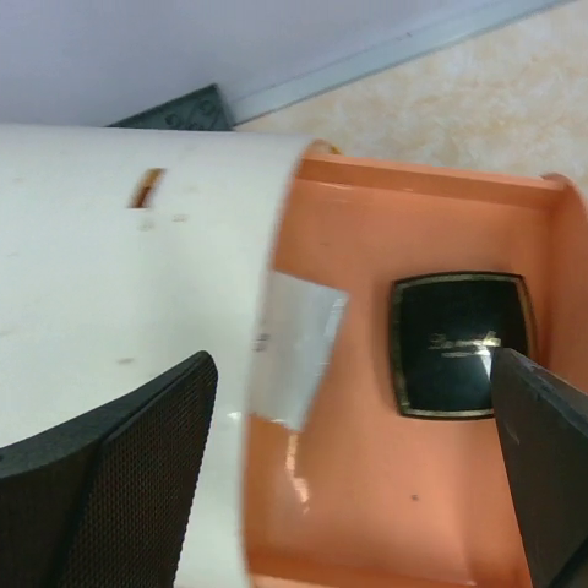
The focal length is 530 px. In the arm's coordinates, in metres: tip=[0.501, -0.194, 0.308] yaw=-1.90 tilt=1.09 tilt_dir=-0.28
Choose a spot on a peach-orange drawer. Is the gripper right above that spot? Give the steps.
Peach-orange drawer: at (571, 259)
Going straight down, the gripper lands at: (372, 383)
Error right in the image ≈ 0.084 m
Error up in the image ≈ 0.048 m
Image right, in the arm's axes = (cos(yaw), sin(yaw)) = (cos(-1.90), sin(-1.90)) = (-0.323, -0.946)
Image up, in the arm's axes = (-sin(yaw), cos(yaw)) = (0.946, -0.323)
Move = error right · image right + error up · image up = 0.084 · (-0.323, -0.946) + 0.048 · (0.946, -0.323) = (0.018, -0.095) m
Goal = tip + move = (0.501, -0.194) + (0.018, -0.095) = (0.519, -0.289) m
Distance to move = √(0.018² + (-0.095)²) = 0.097 m
Lined up (within 0.02 m)? 0.097 ≥ 0.02, so no
